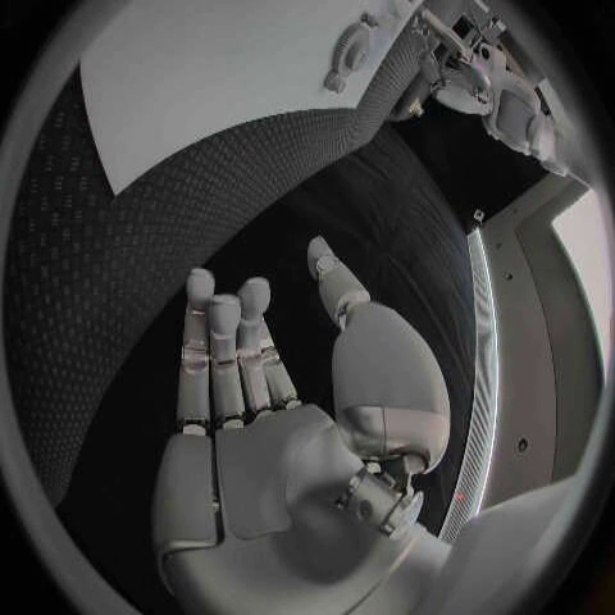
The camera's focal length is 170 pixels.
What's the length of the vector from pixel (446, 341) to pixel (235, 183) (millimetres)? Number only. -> 1314
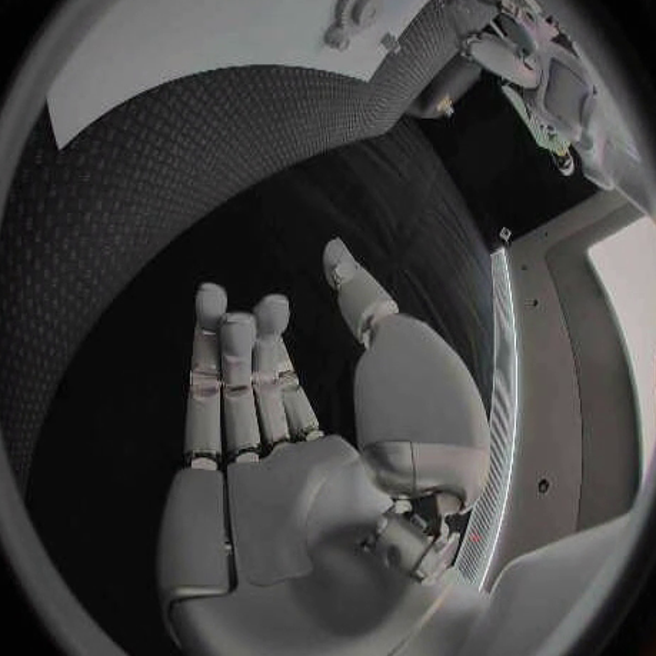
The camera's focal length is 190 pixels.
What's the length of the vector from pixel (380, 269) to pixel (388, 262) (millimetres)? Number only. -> 69
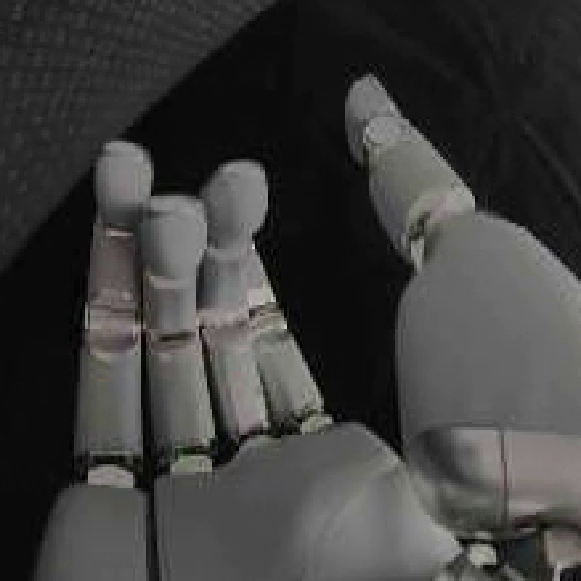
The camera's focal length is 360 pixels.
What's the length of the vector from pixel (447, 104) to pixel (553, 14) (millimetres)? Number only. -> 804
